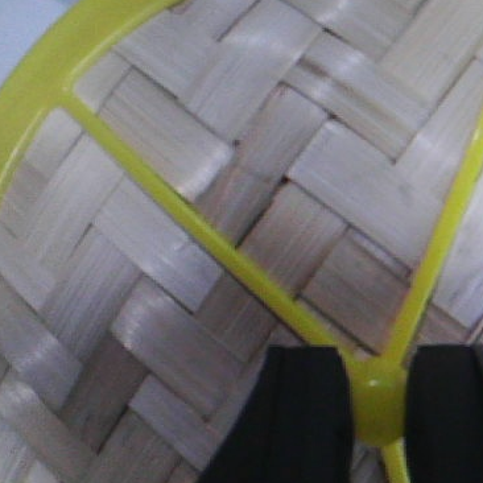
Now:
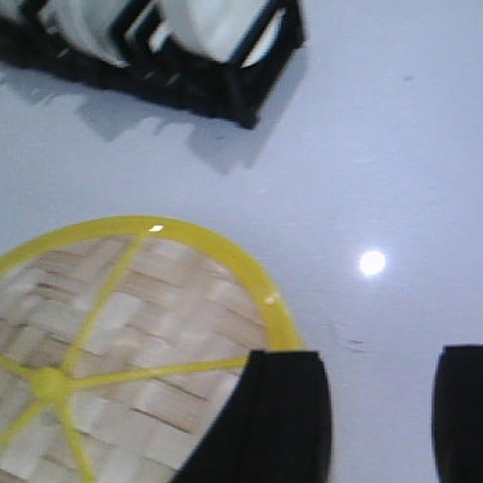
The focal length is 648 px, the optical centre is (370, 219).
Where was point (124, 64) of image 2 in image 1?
out of view
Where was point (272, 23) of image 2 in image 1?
out of view
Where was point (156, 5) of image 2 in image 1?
out of view
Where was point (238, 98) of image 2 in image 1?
out of view
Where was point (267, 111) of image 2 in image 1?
out of view
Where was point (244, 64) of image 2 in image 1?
out of view
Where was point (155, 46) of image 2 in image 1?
out of view
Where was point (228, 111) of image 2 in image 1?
out of view
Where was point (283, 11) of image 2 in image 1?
out of view
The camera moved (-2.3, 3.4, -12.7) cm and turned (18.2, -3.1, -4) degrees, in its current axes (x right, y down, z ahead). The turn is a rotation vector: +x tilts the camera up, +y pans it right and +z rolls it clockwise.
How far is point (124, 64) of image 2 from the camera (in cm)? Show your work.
Match in image 1: out of view, so can't triangulate
Estimated depth ≈ 58.5 cm
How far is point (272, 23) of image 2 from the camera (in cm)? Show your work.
Match in image 1: out of view, so can't triangulate
Estimated depth ≈ 57.3 cm
